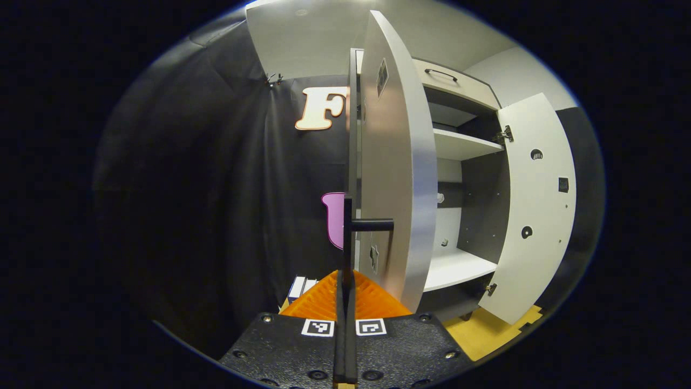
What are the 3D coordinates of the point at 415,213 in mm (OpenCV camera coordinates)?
(43, 11, 98)

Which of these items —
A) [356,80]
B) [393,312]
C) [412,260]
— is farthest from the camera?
[356,80]

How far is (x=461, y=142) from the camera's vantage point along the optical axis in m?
0.395

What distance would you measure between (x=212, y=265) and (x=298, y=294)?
0.932ft

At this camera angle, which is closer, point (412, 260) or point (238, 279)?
point (412, 260)

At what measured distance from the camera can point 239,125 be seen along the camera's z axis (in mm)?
503

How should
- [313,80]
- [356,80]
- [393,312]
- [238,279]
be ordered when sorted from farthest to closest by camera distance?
[313,80] > [238,279] > [356,80] > [393,312]

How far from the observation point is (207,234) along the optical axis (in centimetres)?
36.6

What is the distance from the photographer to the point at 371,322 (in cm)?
6.1

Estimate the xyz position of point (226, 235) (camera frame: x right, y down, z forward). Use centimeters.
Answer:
(-40.0, 14.6, 47.3)

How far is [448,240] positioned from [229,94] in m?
1.061

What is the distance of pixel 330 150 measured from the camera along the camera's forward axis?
30.40 inches

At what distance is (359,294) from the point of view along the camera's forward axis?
3.93 inches

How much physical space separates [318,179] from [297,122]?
0.335 meters

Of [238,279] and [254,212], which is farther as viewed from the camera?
[254,212]

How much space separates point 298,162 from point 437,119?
0.647 m

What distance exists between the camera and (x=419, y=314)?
61mm

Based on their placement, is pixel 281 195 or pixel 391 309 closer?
pixel 391 309

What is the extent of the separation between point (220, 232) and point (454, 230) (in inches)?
35.82

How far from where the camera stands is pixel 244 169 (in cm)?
60.4

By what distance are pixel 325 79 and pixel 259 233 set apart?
0.976 meters

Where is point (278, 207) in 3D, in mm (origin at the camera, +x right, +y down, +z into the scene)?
(-308, 52, 766)

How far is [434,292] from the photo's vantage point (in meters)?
0.555
